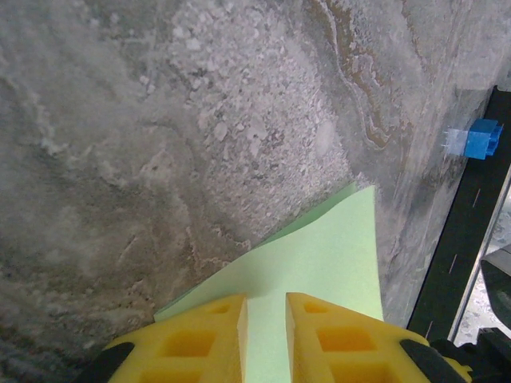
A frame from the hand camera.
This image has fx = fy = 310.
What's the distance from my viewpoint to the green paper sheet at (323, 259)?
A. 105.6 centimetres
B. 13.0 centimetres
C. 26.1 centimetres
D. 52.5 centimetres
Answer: B
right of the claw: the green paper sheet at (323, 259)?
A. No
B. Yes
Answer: B
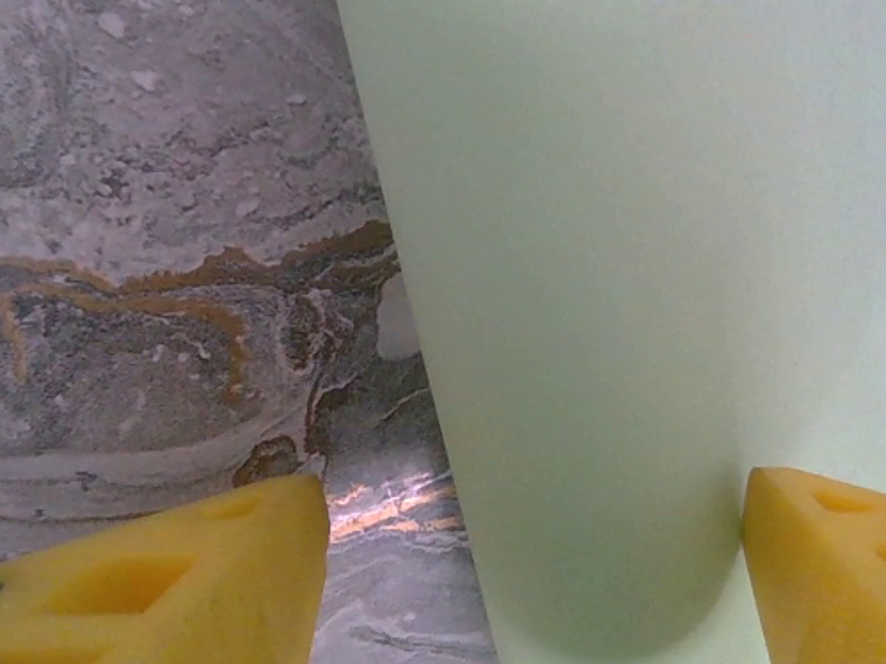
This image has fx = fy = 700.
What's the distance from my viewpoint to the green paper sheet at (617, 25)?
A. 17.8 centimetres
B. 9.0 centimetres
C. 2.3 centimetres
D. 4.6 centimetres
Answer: B
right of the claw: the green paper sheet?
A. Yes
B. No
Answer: A
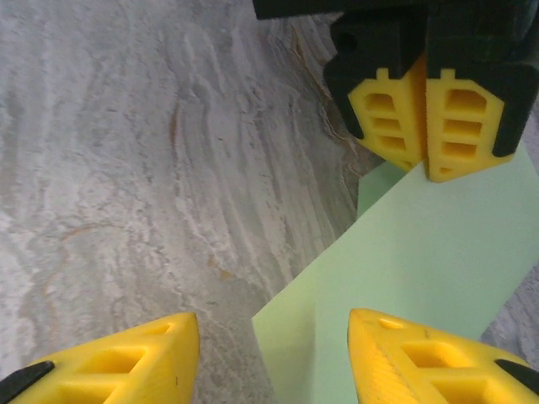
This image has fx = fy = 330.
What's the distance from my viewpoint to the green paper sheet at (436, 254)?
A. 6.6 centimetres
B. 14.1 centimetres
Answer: B
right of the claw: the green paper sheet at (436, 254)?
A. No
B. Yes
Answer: B
